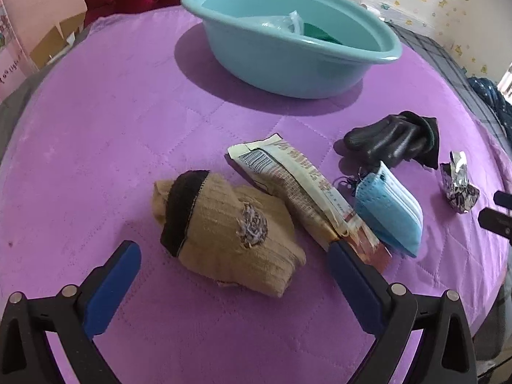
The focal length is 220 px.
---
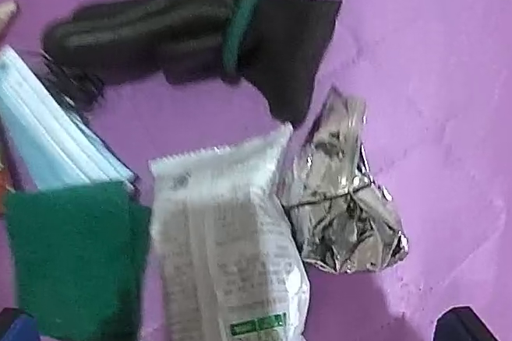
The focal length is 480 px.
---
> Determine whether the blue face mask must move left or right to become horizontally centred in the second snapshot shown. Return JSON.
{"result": "right"}
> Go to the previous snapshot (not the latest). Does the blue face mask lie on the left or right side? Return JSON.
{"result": "right"}
